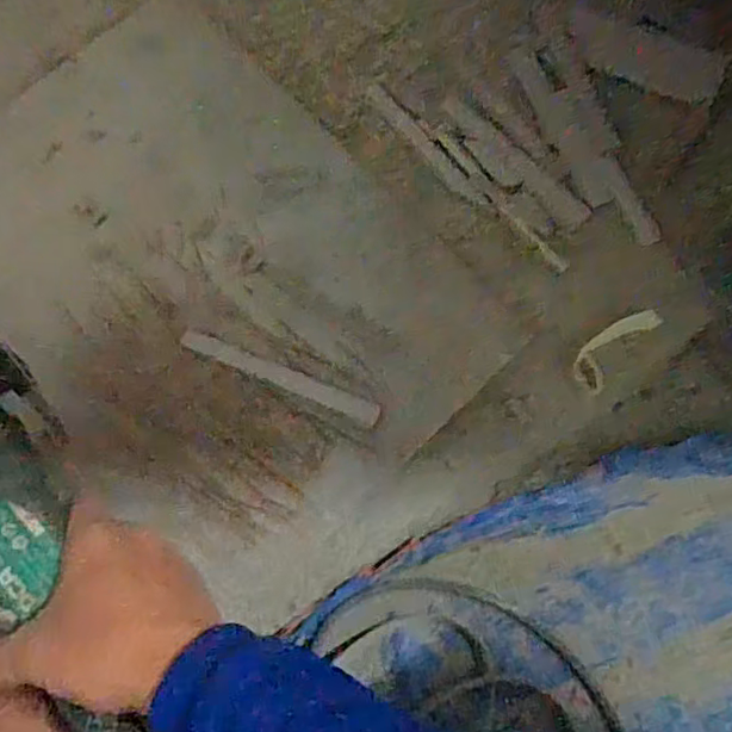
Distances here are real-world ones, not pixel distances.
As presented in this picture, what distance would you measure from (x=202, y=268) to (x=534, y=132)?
28.0cm

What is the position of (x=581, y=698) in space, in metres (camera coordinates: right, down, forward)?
(0.153, 0.236, 0.518)

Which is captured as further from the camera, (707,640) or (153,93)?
(153,93)

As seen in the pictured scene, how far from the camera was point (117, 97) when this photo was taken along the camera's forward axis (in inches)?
23.10

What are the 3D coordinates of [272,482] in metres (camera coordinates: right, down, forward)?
(-0.063, 0.079, 0.493)

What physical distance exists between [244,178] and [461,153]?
0.169 m

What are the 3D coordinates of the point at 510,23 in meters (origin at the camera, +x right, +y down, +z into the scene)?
(0.121, -0.286, 0.608)

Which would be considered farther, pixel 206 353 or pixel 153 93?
pixel 153 93

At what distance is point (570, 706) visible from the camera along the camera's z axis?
20.37 inches

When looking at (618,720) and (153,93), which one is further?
(153,93)

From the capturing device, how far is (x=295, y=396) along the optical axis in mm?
501

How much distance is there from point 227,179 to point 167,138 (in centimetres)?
6.3

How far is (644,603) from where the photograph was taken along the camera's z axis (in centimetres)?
53.3

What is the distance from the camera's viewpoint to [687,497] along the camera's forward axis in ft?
1.789

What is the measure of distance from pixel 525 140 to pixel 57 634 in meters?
0.468

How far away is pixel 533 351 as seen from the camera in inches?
21.09

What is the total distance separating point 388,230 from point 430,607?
0.282m

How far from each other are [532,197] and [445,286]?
10.3 centimetres

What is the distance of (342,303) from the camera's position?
0.532 meters

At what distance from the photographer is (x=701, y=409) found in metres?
0.557

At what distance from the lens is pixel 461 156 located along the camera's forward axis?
568 mm
